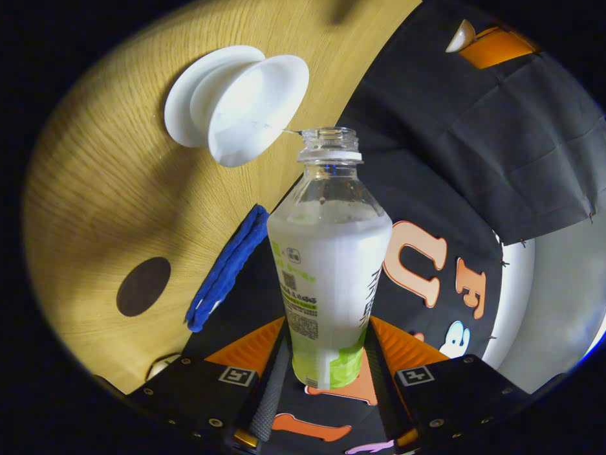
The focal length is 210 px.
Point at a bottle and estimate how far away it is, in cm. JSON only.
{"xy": [328, 224], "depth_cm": 8.0}
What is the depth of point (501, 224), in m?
0.995
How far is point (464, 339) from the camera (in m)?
0.658
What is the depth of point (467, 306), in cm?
72.6
